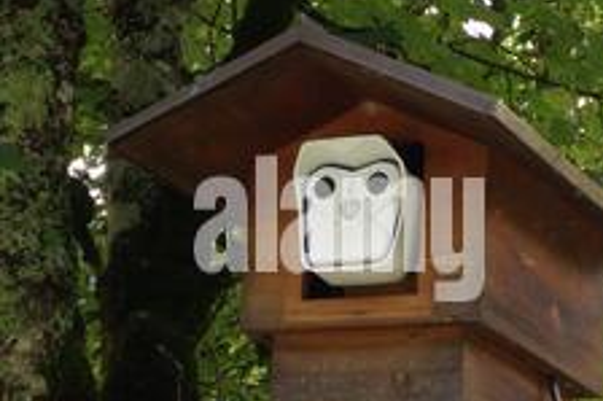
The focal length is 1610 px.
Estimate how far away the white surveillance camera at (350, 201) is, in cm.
272.7
